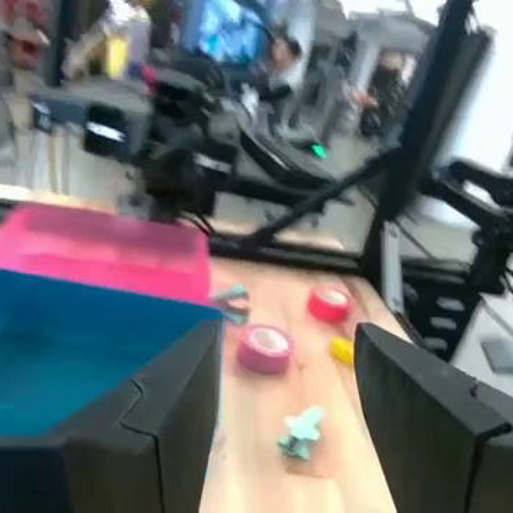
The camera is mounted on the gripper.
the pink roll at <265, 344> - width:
5 centimeters
